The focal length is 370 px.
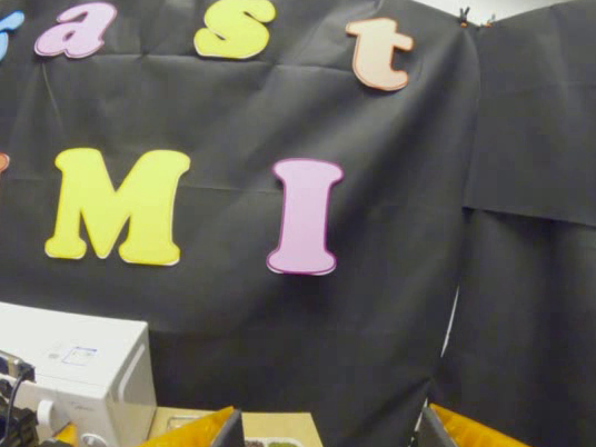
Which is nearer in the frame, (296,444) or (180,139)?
(296,444)

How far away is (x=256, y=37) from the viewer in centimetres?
82.7

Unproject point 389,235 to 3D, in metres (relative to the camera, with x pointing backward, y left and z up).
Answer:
(-0.913, -0.240, -0.031)

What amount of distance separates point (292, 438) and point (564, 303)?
2.226ft

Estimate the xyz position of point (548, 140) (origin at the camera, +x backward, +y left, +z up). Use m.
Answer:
(-0.644, -0.555, 0.240)

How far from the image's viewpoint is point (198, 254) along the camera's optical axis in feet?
2.754

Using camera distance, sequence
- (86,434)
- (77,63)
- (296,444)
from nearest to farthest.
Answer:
(86,434)
(296,444)
(77,63)

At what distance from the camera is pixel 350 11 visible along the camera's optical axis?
2.815 ft

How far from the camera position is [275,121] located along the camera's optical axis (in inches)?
33.90

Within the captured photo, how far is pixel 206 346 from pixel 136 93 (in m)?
0.756

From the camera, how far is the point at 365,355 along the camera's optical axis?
0.913m

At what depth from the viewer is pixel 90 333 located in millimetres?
623

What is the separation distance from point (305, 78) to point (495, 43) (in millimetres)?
585

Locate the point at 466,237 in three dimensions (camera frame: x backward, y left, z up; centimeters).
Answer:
(-90.4, -46.2, -3.1)

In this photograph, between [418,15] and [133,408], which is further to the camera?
[418,15]

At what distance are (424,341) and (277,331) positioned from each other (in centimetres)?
43.1

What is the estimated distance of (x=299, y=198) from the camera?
34.32 inches

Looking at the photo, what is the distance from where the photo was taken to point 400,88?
0.890 meters

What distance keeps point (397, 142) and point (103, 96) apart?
0.764 m

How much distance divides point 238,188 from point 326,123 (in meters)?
0.289

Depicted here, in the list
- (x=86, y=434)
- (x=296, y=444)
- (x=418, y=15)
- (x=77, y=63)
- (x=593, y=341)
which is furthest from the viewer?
(x=418, y=15)

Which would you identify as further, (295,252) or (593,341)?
(295,252)

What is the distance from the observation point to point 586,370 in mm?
462
